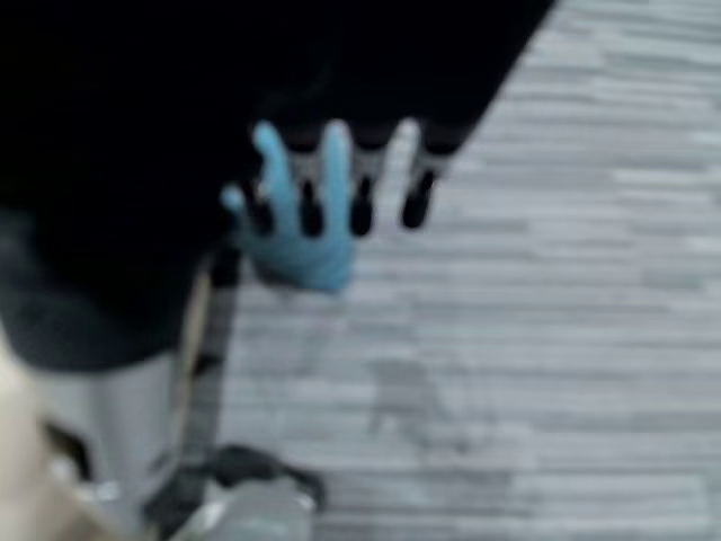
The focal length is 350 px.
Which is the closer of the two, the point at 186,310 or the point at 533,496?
the point at 186,310

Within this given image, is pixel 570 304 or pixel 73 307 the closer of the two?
pixel 73 307

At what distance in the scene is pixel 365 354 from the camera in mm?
615

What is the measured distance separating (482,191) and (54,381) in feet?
2.38

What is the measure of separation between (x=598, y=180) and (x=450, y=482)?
640mm

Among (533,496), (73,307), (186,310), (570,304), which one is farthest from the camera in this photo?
(570,304)

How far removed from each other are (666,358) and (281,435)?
2.144 ft

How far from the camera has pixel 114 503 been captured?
255 mm

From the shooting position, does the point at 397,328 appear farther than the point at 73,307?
Yes

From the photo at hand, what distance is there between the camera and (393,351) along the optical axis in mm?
615

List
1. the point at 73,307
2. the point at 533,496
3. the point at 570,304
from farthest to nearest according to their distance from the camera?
the point at 570,304 → the point at 533,496 → the point at 73,307

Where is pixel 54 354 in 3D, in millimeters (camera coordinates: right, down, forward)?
(-130, 30, 160)

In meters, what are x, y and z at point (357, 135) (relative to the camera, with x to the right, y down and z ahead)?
(0.004, -0.042, 0.098)

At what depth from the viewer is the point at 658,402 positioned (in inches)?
22.54

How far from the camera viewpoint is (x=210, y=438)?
22.86 inches

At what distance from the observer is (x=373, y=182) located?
13.7 cm

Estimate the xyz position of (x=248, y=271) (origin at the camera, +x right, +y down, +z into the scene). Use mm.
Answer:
(-181, -32, 678)

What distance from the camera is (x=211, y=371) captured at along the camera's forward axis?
2.018 feet

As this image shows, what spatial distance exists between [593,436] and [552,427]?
0.202ft

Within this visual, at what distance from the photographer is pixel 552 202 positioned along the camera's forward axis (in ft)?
2.30

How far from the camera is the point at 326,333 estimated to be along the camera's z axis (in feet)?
2.07

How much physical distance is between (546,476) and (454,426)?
15.0 centimetres

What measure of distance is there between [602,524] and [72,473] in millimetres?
665
